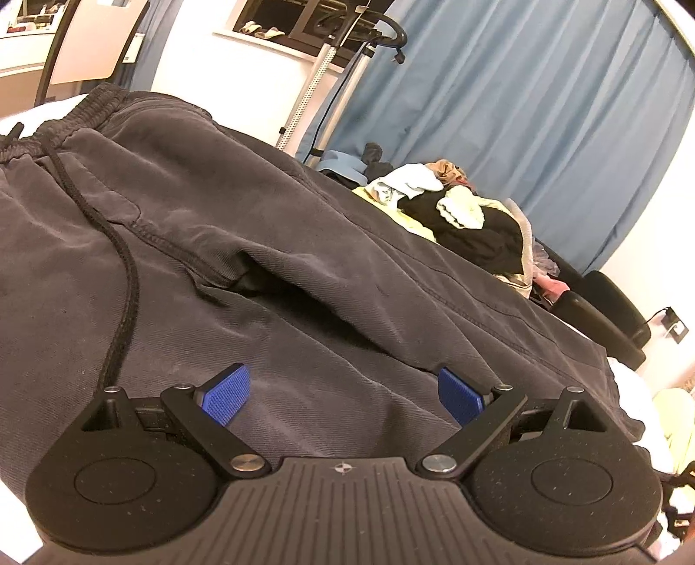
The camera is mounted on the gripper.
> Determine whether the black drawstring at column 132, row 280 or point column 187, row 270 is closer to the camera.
Closer: the black drawstring at column 132, row 280
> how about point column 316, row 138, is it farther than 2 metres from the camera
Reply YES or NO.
NO
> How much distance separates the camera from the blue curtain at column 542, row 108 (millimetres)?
I'd estimate 1136 millimetres.
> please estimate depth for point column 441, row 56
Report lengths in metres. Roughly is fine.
Roughly 1.09 metres.
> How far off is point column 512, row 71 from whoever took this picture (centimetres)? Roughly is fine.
Roughly 107 centimetres.
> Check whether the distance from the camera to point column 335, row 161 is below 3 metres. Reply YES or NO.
YES
